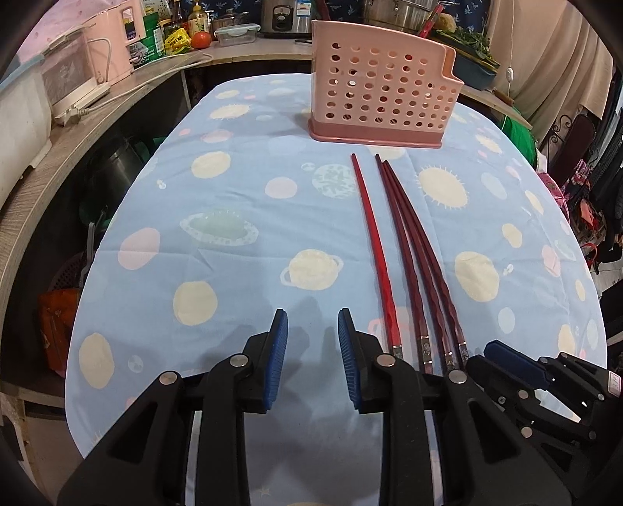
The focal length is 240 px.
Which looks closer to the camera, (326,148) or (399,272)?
(399,272)

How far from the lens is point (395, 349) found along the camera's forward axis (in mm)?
142

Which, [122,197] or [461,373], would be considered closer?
[461,373]

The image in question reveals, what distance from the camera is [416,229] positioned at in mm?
197

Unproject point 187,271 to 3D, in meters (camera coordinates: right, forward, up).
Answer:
(-0.095, 0.166, -0.015)

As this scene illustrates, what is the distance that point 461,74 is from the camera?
49.4 centimetres

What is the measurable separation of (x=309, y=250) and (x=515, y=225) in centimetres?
25.1

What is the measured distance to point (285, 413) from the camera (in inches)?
4.71

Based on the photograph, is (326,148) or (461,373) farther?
(326,148)

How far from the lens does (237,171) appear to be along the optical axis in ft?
0.74

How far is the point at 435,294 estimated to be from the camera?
0.535 ft

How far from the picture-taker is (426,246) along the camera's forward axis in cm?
18.6

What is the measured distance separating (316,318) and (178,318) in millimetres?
97

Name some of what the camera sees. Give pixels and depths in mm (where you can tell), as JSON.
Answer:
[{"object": "pink perforated utensil holder", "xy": [382, 90], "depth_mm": 207}, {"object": "blue patterned tablecloth", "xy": [234, 202], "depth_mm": 204}, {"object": "pink appliance", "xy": [113, 43]}, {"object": "wooden counter", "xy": [50, 158]}]

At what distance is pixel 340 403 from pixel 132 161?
1.977ft

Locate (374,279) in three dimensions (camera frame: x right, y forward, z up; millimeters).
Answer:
(46, 172, -20)

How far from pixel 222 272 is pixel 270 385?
11.2cm

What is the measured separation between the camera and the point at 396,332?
148 mm
